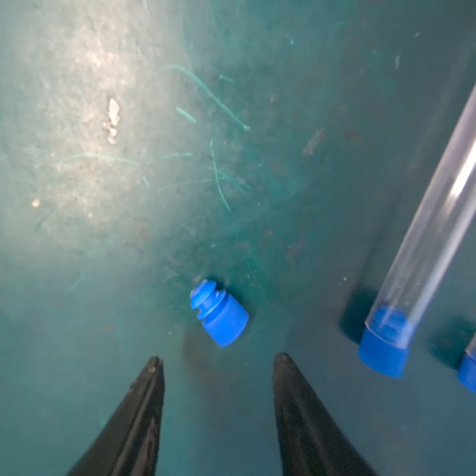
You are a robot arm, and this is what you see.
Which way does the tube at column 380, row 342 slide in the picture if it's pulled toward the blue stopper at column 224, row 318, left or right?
Left.
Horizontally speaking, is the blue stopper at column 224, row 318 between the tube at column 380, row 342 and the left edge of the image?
Yes.
